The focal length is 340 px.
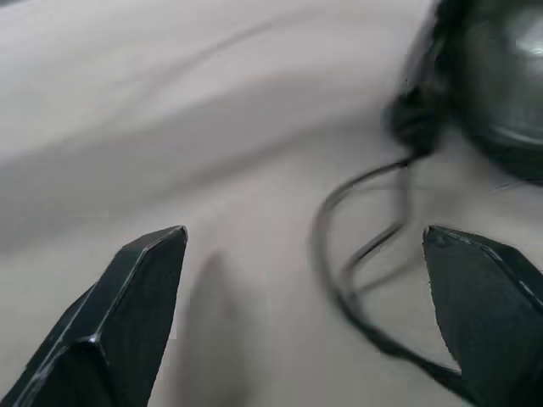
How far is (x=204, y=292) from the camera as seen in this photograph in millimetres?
107

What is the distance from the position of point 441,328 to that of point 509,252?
1.12 inches

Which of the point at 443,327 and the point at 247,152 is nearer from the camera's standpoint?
the point at 443,327

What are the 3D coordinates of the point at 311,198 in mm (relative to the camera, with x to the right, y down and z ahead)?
(16, -2, 128)

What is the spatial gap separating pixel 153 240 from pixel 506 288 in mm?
76

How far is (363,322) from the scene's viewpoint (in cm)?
9.5

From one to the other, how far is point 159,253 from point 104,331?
0.025 metres

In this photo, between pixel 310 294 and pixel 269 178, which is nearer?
pixel 310 294

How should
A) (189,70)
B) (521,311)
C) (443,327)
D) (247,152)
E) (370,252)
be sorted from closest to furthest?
(521,311), (443,327), (370,252), (247,152), (189,70)

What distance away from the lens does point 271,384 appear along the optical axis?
0.293 ft

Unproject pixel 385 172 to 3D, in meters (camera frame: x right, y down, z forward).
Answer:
(0.045, -0.013, 0.130)

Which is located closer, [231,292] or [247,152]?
[231,292]

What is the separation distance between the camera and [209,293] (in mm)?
107

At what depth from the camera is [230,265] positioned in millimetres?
114

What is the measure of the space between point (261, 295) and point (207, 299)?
1.7 cm

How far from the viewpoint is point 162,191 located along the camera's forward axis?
135 mm

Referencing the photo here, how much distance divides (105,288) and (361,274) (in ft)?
0.241

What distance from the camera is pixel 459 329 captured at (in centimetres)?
7.9

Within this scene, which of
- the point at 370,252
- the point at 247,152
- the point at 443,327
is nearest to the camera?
the point at 443,327

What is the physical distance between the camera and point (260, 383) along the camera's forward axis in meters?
0.090

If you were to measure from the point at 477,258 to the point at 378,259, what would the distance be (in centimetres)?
3.6

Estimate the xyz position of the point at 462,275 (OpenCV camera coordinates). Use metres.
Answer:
(0.045, 0.016, 0.079)

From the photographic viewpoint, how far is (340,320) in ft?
0.319
